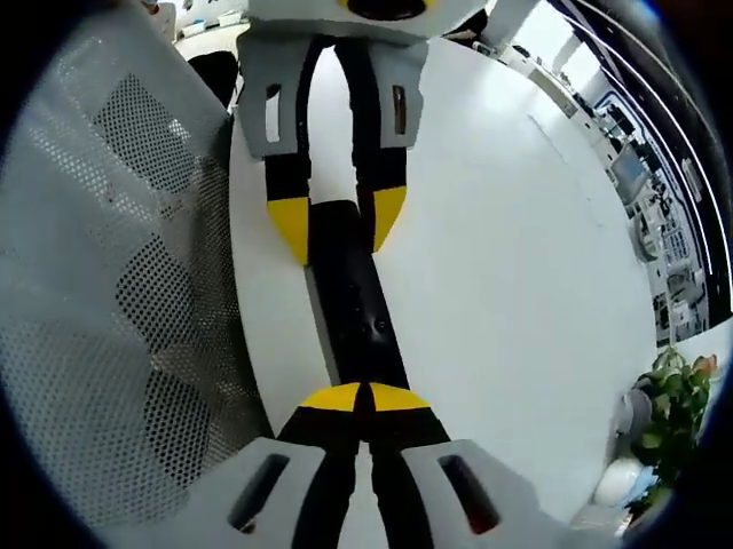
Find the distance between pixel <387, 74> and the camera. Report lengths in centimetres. It's 8.7cm away.
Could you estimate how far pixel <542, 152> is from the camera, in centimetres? I'd estimate 30.0cm.
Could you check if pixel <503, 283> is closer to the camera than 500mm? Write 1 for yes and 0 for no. 1
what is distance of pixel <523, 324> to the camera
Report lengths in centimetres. 17.6cm from the camera.
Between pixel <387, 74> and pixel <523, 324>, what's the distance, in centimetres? Best guess: 21.1cm.
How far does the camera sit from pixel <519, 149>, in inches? Its depth is about 10.7in.
